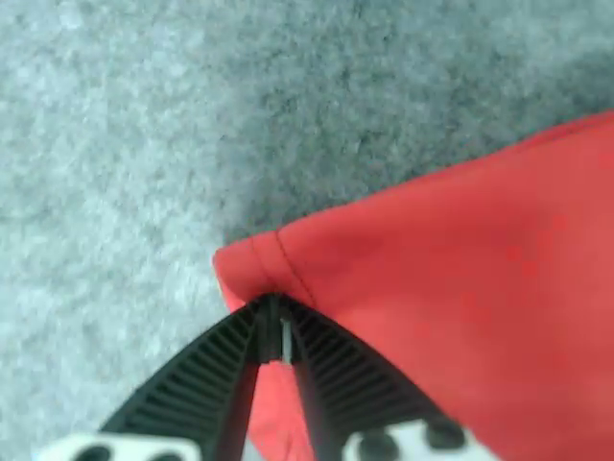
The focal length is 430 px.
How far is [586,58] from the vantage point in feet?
0.395

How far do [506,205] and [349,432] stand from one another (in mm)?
77

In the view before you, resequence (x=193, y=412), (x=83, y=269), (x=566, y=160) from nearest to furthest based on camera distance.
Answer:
(x=193, y=412) < (x=566, y=160) < (x=83, y=269)

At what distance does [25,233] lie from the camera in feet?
0.451

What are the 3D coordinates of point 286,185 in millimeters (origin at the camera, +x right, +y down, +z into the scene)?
(-6, -14, 132)

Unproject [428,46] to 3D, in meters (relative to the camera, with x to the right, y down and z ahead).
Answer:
(0.034, -0.051, 0.121)

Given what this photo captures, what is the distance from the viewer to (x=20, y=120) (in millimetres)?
128

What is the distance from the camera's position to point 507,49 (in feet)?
0.395

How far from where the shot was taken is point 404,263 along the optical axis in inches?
4.98

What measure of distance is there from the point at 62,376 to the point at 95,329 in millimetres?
23

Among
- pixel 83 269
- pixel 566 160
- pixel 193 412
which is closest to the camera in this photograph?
pixel 193 412

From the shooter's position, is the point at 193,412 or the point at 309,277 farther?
the point at 309,277

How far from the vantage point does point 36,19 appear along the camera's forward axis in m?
0.121

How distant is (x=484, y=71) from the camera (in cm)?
12.2

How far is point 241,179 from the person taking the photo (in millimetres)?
131

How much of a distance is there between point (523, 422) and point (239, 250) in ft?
0.347

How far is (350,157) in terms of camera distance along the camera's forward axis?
0.129 metres

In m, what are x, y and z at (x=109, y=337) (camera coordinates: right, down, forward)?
(-0.066, 0.036, 0.147)

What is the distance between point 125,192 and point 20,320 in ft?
0.194

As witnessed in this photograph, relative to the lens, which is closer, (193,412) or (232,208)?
(193,412)

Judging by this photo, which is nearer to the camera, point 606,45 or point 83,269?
point 606,45

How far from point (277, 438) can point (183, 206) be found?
78mm

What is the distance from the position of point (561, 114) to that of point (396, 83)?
1.90 inches
